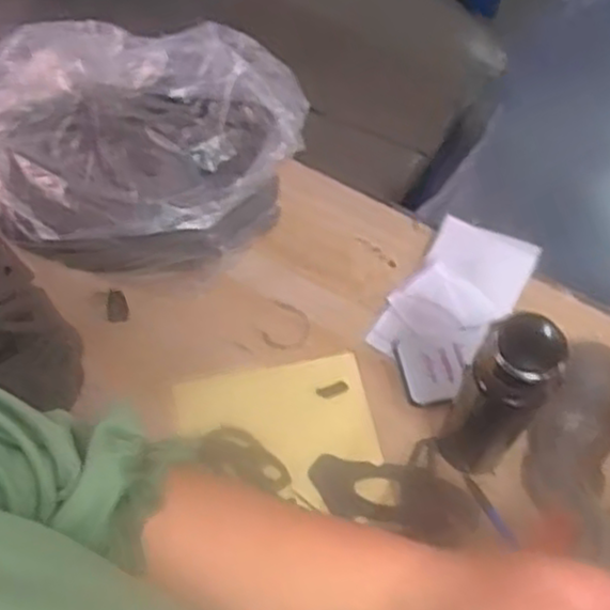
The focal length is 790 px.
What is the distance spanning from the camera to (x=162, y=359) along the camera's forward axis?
0.893 meters

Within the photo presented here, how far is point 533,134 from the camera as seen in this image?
148.8 cm

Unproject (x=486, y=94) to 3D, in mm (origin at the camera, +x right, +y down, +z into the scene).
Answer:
(431, -492, 1916)

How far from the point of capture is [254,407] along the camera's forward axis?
863 mm

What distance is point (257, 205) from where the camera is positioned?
92.8 cm

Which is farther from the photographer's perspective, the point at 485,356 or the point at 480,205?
the point at 480,205

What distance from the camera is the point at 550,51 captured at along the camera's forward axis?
1577 mm

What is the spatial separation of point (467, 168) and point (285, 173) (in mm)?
617

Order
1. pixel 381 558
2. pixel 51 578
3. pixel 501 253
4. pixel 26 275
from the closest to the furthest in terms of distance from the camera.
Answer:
pixel 51 578 < pixel 381 558 < pixel 26 275 < pixel 501 253

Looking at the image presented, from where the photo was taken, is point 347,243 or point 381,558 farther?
point 347,243

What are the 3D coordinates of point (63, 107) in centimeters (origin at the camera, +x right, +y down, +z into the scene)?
(-26.6, -21.5, 89.8)

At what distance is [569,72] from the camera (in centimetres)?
154.1

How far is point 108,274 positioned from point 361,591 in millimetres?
657

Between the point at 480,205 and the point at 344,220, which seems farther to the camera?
the point at 480,205

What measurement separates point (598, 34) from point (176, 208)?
1.095m

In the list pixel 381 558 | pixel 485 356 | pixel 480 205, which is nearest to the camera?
pixel 381 558

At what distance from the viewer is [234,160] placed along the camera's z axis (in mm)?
871

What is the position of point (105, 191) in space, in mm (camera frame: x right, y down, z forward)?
(-212, -118, 857)

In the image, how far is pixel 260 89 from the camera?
0.895 m

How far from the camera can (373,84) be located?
1735 millimetres

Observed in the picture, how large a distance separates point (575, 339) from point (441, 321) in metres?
0.153

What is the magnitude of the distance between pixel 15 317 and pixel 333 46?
1150 millimetres

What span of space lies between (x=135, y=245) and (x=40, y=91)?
214 millimetres
